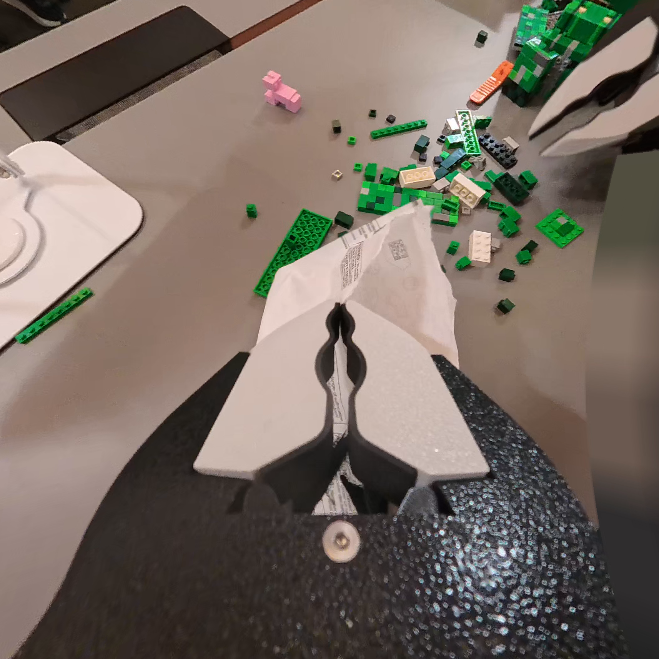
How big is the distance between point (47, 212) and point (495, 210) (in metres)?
0.43

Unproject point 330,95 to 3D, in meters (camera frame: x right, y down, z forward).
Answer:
(0.002, -0.269, 0.353)

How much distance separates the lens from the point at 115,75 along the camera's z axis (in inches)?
14.32

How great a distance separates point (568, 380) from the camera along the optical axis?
248mm

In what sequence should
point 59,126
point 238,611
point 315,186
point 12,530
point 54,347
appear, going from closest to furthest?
point 238,611 < point 12,530 < point 54,347 < point 315,186 < point 59,126

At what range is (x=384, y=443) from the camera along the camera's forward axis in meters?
0.07

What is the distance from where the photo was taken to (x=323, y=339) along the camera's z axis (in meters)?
0.10

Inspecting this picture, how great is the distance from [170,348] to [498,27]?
0.56 meters

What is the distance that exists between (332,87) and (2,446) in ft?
1.51

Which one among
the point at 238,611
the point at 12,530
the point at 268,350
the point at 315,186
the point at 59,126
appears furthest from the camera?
the point at 59,126

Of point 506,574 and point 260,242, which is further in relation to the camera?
point 260,242

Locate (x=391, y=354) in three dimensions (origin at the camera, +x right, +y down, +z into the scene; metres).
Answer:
(0.020, 0.008, 0.095)

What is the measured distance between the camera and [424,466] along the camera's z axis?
0.211 feet

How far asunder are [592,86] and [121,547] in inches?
14.90

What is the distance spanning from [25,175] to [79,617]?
0.42 meters

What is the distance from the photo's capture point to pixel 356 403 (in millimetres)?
79

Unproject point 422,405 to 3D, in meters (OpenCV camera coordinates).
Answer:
(0.024, 0.019, 0.078)

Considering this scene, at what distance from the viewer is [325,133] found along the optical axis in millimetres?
336

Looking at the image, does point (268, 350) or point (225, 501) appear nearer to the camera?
point (225, 501)

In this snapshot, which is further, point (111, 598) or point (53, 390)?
point (53, 390)

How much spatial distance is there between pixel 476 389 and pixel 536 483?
0.03m

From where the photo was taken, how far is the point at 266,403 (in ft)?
0.26

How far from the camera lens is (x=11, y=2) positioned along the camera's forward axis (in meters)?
1.47
